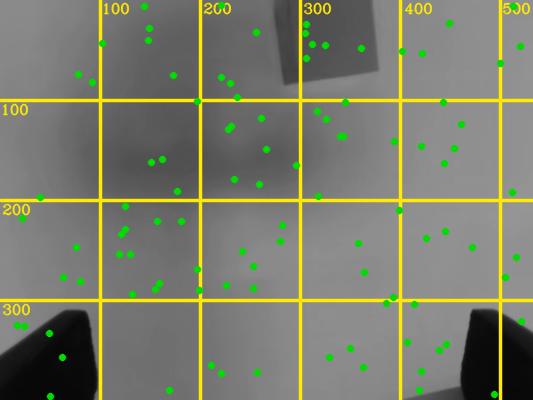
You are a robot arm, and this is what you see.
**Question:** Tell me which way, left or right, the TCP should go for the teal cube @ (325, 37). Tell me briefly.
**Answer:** Right.

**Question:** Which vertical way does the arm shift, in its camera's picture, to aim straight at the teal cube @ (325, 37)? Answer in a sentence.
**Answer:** Head up to aim at the teal cube @ (325, 37).

